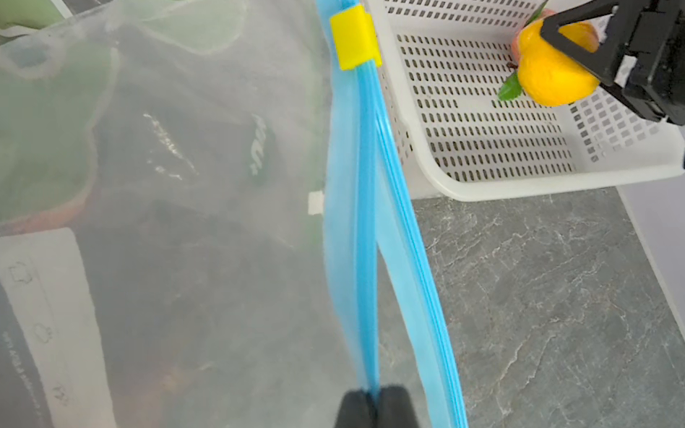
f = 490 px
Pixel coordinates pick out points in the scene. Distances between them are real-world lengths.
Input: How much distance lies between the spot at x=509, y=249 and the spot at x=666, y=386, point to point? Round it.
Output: About 22 centimeters.
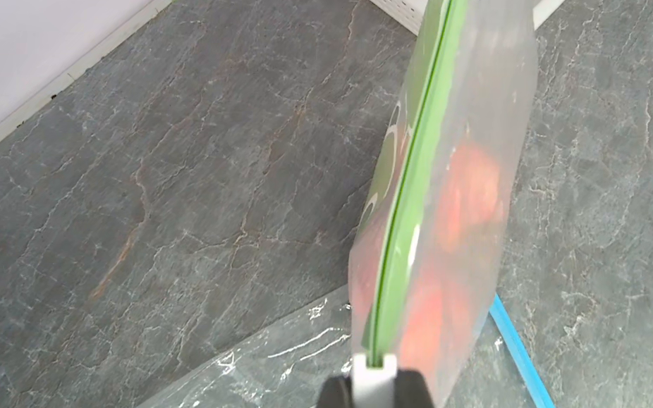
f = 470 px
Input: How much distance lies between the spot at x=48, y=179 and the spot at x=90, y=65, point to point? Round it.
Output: About 12 centimeters.
